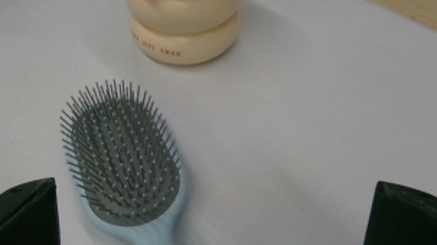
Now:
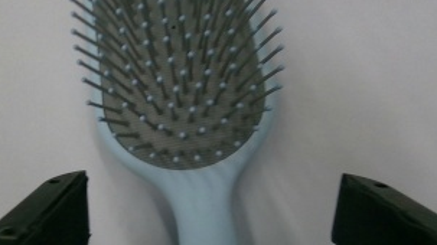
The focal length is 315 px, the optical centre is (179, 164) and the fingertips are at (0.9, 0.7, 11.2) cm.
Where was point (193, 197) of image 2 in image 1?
[149, 239]
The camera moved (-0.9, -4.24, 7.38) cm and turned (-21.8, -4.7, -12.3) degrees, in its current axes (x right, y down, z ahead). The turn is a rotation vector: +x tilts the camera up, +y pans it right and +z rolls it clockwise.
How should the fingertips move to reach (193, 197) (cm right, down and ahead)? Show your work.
Match in image 1: (149, 239)
Lens distortion: small
Without the rotation = (149, 239) rotated by (21.8, 4.7, 12.3) degrees = (173, 113)
Shift in y = 113 - 197 = -84 px
Pixels from centre = 113 - 164 = -51 px
Depth = (focal length * move down - pixels from centre * move ahead) / shift = (315 * (-4.24) - (-51) * 7.38) / (-84) = (-1335.6 - (-376.38)) / (-84) = -959.22 / (-84) = 11.4 cm
Right of the camera = (x - centre x) * depth / focal length = (193 - 179) * 11.4 / 315 = 0.5 cm
Down from the camera = (y - centre y) * depth / focal length = (197 - 164) * 11.4 / 315 = 1.2 cm
Offset = (right, down, depth) - fingertips = (0.5, 1.2, 11.4) - (0.9, 0.7, 11.2) = (-0.4, 0.5, 0.2) cm
Would closing now pinch that exact spot? yes
